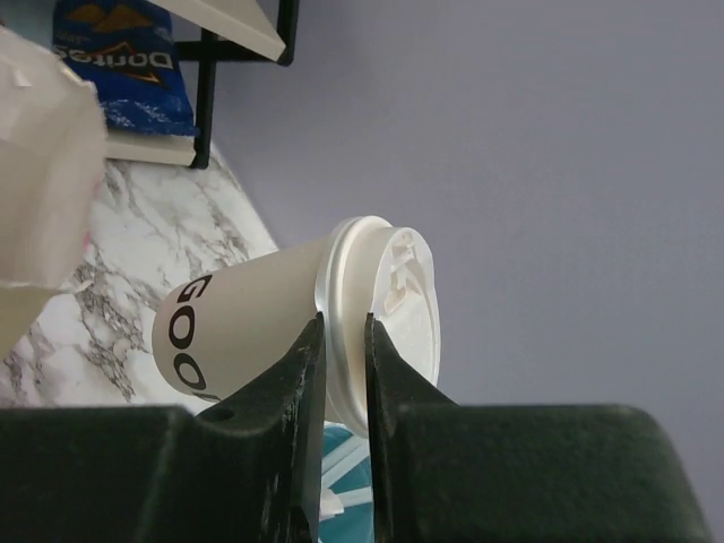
The depth at the surface at 272,139 is 697 millimetres.
The surface at 515,327 sits 581 millimetres from the camera.
Of the surface at 25,158 and the surface at 368,71, the shallower in depth is the surface at 25,158.
Relative to the camera, the surface at 527,284 sits at a depth of 565 millimetres.
Of the surface at 55,345 and the surface at 140,86, the shallower in depth is the surface at 55,345.
